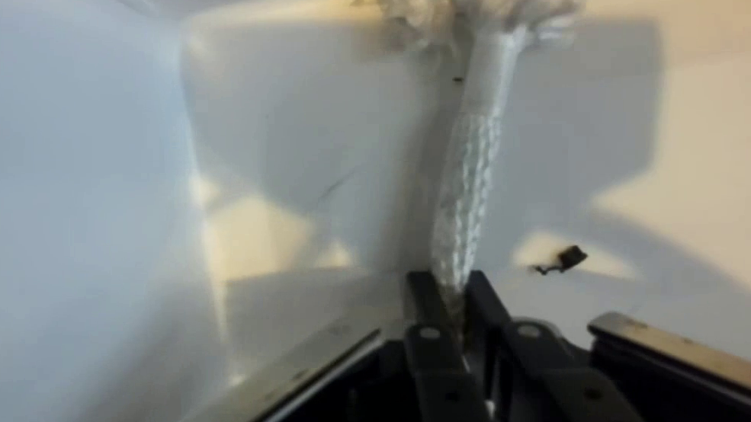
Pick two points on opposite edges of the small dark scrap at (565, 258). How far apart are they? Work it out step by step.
True size ~ 1.5 cm
Endpoints: (539, 273), (582, 250)
Size in the image = sqrt((582 - 539)**2 + (273 - 250)**2) = 49 px
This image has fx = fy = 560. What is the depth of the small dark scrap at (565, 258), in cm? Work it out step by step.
Depth = focal length * true size / size in the image = 560 * 1.5 / 49 = 17.1 cm
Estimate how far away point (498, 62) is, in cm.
15.4
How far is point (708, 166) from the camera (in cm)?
17.0
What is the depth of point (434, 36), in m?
0.159
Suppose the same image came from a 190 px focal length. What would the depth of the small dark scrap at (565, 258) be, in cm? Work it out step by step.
Depth = focal length * true size / size in the image = 190 * 1.5 / 49 = 5.8 cm
